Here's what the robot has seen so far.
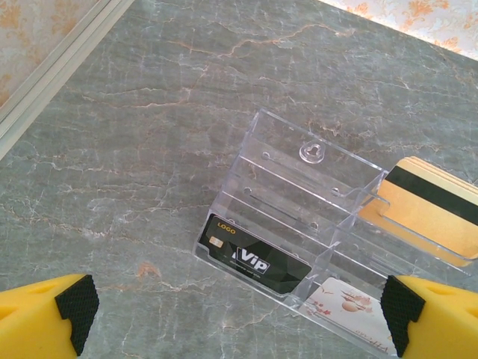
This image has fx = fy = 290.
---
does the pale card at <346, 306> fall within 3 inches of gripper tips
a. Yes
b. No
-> b.
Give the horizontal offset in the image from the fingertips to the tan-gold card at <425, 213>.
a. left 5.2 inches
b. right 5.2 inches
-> b.
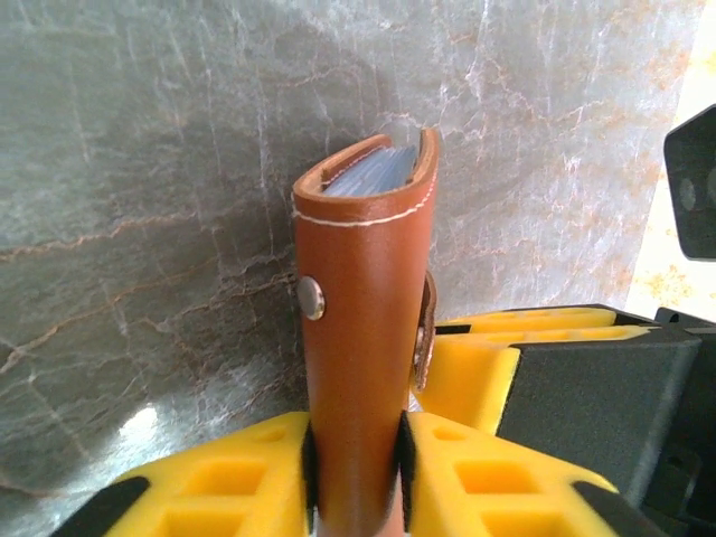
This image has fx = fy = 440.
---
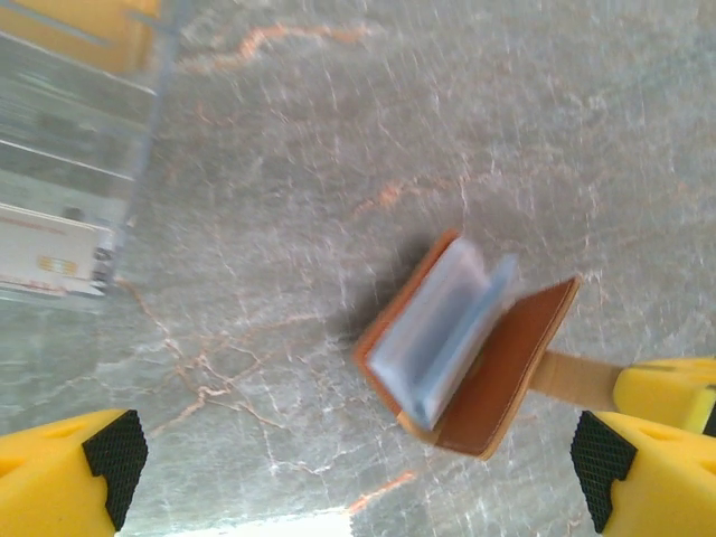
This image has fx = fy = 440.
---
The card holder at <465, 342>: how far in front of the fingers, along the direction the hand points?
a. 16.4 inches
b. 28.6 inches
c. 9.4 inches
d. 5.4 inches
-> d.
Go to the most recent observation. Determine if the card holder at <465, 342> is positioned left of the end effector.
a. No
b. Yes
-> a.
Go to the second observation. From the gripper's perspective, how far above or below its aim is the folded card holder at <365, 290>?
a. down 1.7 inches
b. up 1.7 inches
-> b.
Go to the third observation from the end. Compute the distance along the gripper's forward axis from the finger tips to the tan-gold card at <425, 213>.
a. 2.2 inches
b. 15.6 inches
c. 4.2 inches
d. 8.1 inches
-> c.
